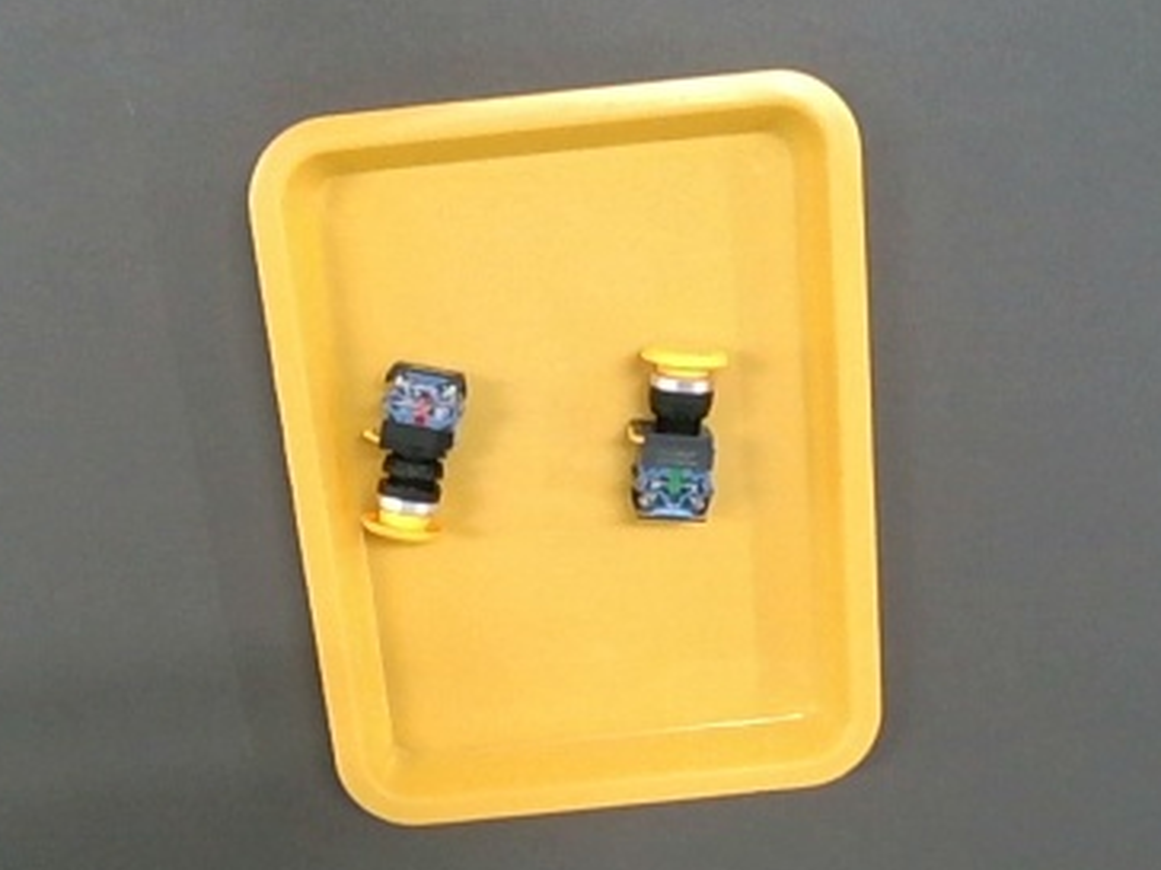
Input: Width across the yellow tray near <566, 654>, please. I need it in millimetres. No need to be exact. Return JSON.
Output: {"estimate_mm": 262}
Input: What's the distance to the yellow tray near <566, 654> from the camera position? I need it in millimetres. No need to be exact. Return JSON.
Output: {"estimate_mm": 611}
